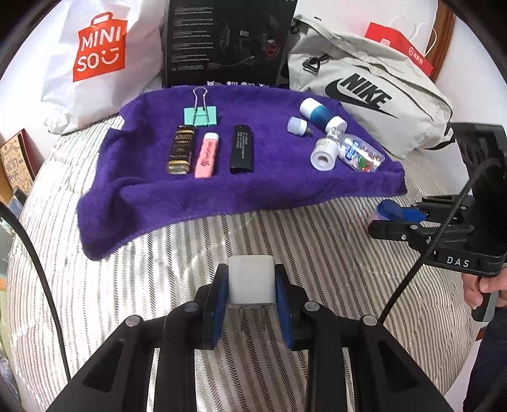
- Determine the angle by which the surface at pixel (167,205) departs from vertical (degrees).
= 12
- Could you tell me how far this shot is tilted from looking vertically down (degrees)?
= 38
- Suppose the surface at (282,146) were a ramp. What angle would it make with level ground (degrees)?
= 1
